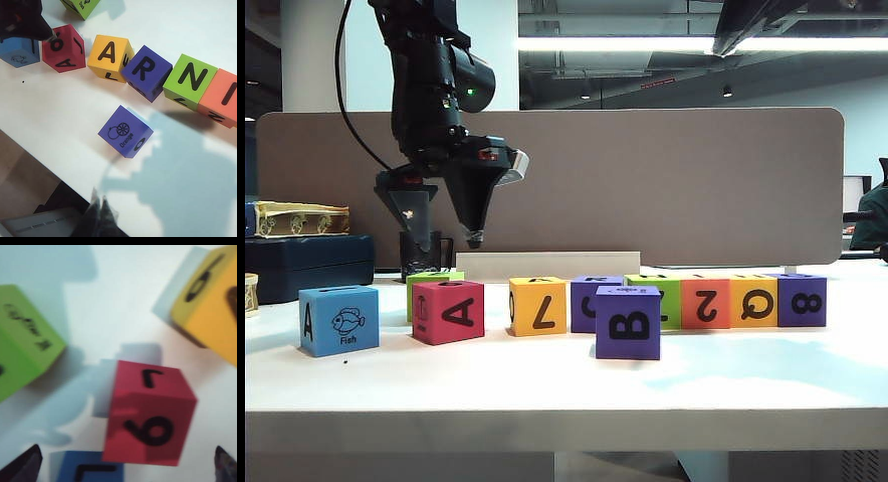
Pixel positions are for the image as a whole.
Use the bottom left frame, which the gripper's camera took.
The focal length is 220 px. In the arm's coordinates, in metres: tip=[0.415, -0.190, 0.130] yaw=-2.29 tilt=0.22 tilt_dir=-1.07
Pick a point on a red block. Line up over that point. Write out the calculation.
Red block: at (149, 413)
Spot straight below the gripper: (128, 415)
Gap right in the image ≈ 0.012 m
Gap up in the image ≈ 0.000 m
Image right, in the arm's axes = (cos(yaw), sin(yaw)) = (cos(-2.29), sin(-2.29)) = (-0.659, -0.752)
Image up, in the arm's axes = (-sin(yaw), cos(yaw)) = (0.752, -0.659)
Move = gap right × image right + gap up × image up = 0.012 × (-0.659, -0.752) + 0.000 × (0.752, -0.659) = (-0.008, -0.009) m
Target = tip + move = (0.415, -0.190) + (-0.008, -0.009) = (0.407, -0.199) m
Distance to move = √((-0.008)² + (-0.009)²) = 0.012 m
Lined up to begin with (within 0.02 m)? 0.012 < 0.02, so yes
